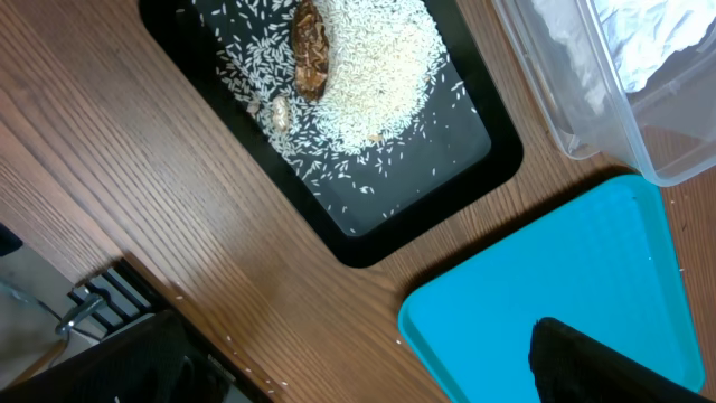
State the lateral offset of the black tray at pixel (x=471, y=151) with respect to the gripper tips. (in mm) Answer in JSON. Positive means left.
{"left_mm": -104}
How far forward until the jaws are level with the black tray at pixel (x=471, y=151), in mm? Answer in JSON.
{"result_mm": 253}
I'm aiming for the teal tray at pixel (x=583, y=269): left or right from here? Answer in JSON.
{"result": "right"}
